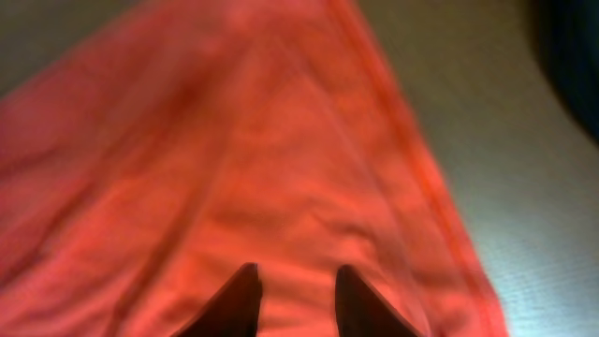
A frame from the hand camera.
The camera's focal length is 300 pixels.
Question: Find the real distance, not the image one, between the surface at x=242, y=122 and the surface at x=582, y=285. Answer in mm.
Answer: approx. 228 mm

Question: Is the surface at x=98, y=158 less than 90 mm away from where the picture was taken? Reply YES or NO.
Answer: NO

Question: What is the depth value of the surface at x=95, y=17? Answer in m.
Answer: approx. 0.189 m

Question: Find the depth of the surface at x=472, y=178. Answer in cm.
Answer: approx. 18.0 cm

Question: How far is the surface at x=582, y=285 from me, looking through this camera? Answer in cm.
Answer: approx. 18.1 cm

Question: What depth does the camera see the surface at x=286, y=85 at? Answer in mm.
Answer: approx. 184 mm

